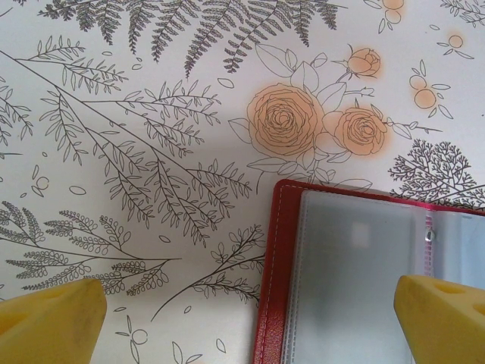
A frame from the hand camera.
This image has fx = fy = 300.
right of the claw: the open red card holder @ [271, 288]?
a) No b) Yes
b
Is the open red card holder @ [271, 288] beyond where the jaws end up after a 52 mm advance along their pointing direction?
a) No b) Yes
a
